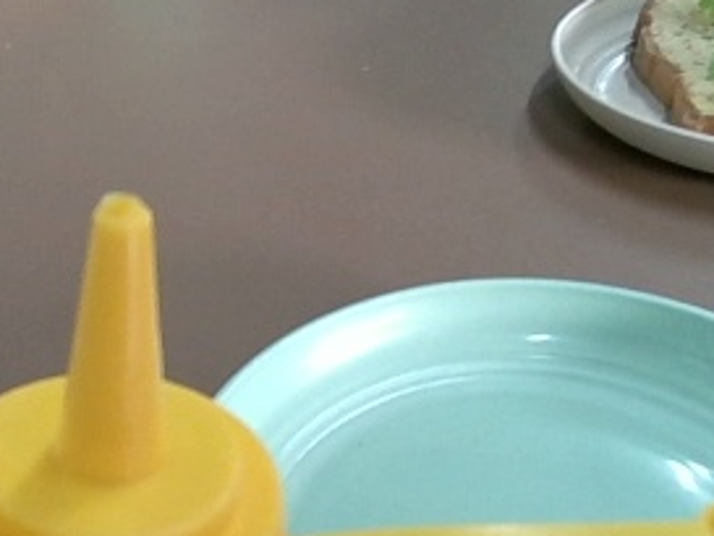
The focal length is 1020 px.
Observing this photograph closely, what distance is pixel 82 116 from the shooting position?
51.6 centimetres

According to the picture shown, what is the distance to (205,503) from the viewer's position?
93mm

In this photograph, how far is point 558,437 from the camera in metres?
0.32

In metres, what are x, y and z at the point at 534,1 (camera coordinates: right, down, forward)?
(0.099, -0.152, 0.620)

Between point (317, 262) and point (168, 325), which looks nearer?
point (168, 325)

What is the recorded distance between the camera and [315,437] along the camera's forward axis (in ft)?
1.01

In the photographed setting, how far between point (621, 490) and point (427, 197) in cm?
17.9

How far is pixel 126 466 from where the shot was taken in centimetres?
9.4

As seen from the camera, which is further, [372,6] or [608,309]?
[372,6]

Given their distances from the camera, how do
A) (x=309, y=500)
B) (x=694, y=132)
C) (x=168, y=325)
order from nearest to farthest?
1. (x=309, y=500)
2. (x=168, y=325)
3. (x=694, y=132)

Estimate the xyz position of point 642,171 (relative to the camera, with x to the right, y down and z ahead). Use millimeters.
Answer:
(118, -40, 461)

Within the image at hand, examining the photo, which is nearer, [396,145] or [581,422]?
[581,422]

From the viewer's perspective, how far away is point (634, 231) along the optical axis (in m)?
0.42

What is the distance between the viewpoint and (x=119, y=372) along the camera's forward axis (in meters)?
0.09

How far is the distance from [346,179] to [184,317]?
11.7 centimetres

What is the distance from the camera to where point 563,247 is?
413 millimetres

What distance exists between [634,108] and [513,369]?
0.21m

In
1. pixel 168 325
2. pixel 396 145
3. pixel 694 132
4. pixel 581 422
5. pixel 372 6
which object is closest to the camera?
pixel 581 422

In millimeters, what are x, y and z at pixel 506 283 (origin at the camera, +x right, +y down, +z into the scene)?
(47, 6, 344)

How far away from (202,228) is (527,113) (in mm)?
172

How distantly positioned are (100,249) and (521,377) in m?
0.26

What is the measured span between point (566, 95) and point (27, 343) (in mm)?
293

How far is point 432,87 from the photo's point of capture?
532 millimetres
